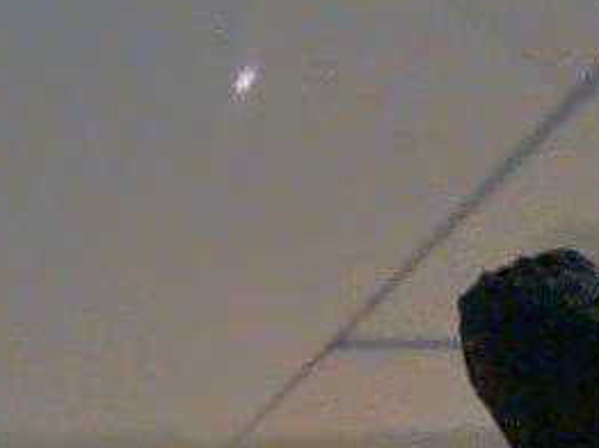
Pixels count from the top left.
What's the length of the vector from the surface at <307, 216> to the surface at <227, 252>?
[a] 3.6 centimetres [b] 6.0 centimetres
a
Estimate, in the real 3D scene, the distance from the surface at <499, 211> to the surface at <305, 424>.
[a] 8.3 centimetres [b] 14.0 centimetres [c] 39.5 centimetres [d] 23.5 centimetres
d
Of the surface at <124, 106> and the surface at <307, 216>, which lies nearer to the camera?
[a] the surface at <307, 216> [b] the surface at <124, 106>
b
